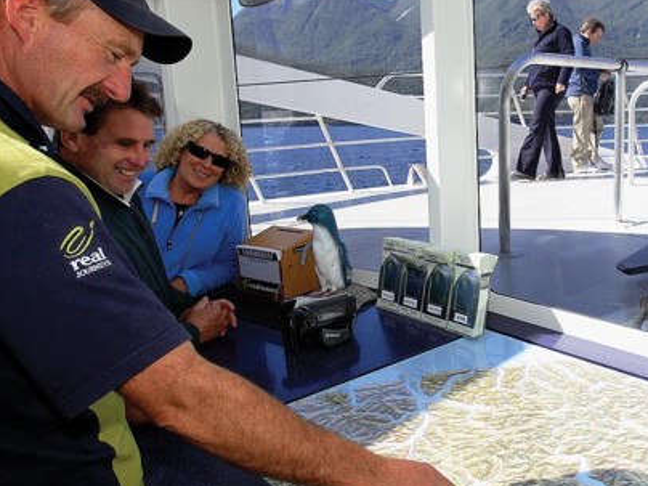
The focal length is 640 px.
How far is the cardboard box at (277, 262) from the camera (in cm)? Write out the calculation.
Edges: (236, 262), (315, 262)
Physical span: about 28.0 cm
Span in pixels = 315 - 236 = 79 px
Distance from the camera = focal length * physical span / span in pixels = 640 * 28.0 / 79 = 226.8 cm
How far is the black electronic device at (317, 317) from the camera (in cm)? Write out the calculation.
Edges: (284, 315), (356, 314)
Physical span: about 21.6 cm
Span in pixels = sqrt((356 - 284)^2 + (315 - 314)^2) = 72 px
Distance from the camera = focal length * physical span / span in pixels = 640 * 21.6 / 72 = 192.0 cm
